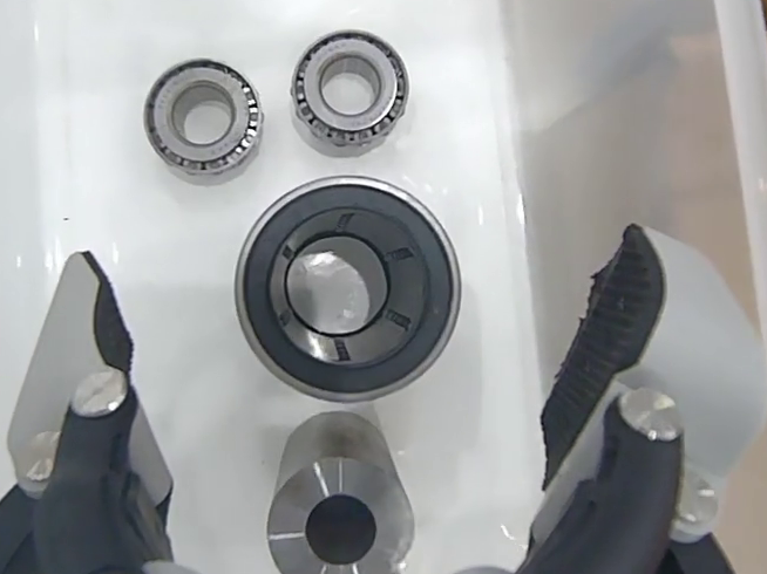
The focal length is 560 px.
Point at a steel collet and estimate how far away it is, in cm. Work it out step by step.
Position in the image: (340, 520)
Opposite edges: (270, 507), (411, 507)
Apparent span = 411 - 270 = 141 px
True span ~ 3.6 cm
Depth = focal length * true span / apparent span = 560 * 3.6 / 141 = 14.3 cm
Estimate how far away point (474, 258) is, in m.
0.197
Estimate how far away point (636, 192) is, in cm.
14.2
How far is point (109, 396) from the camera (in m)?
0.086
